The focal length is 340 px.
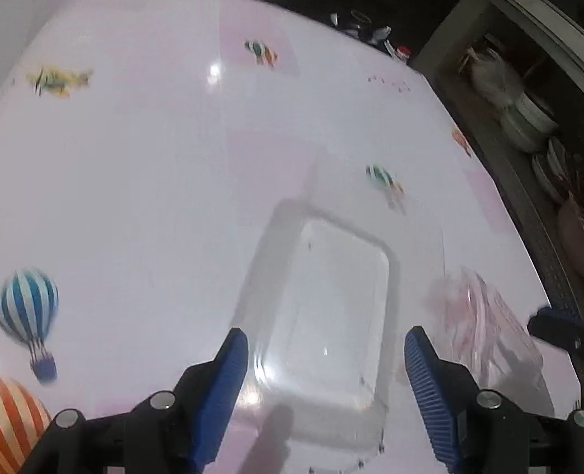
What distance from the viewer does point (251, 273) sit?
0.698ft

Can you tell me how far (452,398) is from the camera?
0.074 metres

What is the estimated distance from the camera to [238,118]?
28.4 cm

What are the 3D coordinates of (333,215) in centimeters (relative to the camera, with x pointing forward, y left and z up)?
(26.6, -3.2, 1.7)

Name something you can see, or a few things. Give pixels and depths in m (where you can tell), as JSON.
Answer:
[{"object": "clear plastic tray", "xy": [327, 309]}, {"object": "pink table", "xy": [132, 186], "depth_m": 0.212}]

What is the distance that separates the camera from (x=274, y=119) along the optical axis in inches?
11.83

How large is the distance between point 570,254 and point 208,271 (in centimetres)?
83.5

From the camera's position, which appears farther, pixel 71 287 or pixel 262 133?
pixel 262 133

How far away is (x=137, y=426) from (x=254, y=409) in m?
0.115

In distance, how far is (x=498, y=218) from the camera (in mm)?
371

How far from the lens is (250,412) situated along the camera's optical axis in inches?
6.55

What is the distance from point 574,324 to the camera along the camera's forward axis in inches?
6.06

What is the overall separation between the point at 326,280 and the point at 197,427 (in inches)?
6.58

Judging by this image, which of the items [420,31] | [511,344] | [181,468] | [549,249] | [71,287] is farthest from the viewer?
[420,31]

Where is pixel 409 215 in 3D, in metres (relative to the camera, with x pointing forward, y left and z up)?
(0.302, -0.108, 0.021)

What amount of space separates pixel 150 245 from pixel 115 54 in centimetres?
22.1

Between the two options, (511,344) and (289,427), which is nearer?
(289,427)

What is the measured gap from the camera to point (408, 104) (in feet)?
1.418
